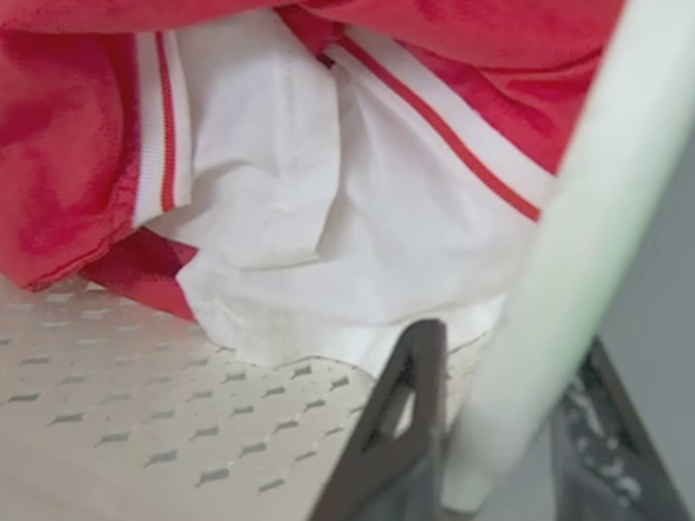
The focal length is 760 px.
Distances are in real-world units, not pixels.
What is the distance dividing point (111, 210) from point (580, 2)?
0.470ft

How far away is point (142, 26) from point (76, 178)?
0.05 meters

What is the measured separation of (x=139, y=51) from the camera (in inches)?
8.85

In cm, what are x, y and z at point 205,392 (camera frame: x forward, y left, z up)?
(20.3, 3.6, -3.4)

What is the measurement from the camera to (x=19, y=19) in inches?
8.13

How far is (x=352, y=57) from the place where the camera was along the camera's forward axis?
23.6cm

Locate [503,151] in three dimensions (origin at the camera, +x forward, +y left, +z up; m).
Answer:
(0.220, -0.045, 0.032)

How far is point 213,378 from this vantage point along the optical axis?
21.0 centimetres

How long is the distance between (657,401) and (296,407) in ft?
0.95

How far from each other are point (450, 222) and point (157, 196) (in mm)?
83

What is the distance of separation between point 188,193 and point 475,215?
0.270ft

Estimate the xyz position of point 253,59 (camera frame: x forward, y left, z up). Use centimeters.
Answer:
(22.5, 2.6, 5.7)

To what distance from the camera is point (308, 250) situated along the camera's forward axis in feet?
0.73

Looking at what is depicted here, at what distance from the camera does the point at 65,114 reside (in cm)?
22.5

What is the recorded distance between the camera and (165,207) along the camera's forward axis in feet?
0.74

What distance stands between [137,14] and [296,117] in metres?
0.05

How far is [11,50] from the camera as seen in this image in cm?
21.3

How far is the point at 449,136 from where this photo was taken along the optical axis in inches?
8.86
